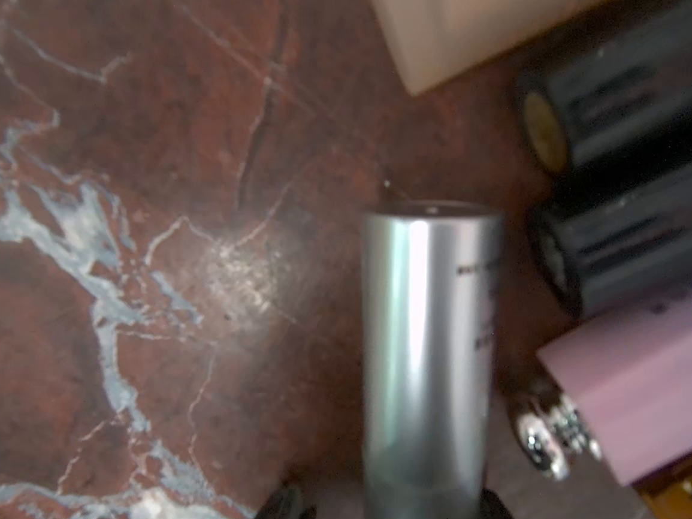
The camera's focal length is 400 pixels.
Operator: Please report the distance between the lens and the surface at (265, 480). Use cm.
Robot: 9.5 cm.
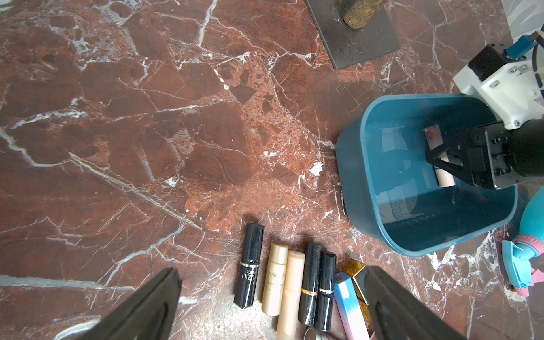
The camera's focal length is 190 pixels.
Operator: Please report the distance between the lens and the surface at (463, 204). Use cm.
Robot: 29.6 cm.
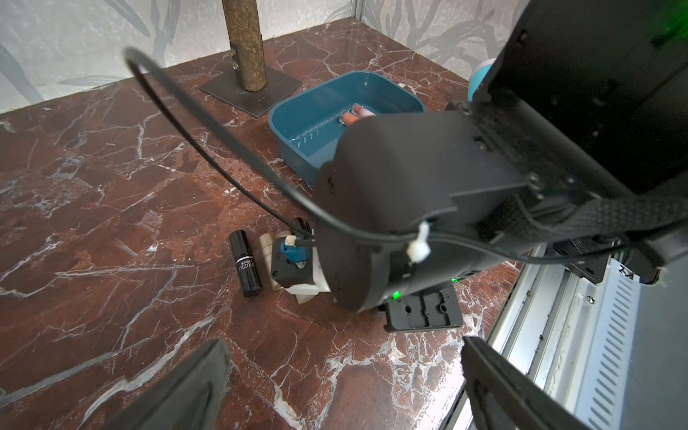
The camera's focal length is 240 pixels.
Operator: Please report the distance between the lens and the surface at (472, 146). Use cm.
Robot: 8.5 cm.
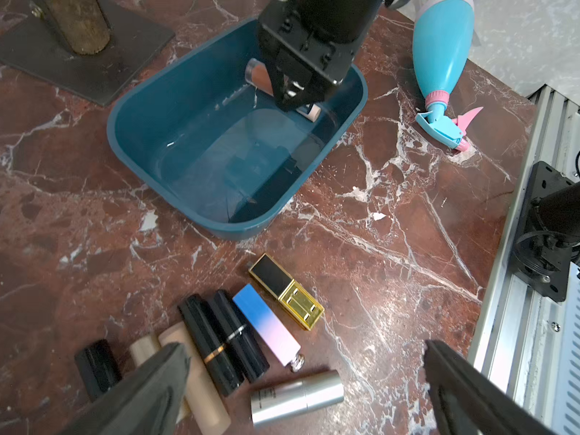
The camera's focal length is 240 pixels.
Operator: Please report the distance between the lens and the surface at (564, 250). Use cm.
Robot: 29.7 cm.
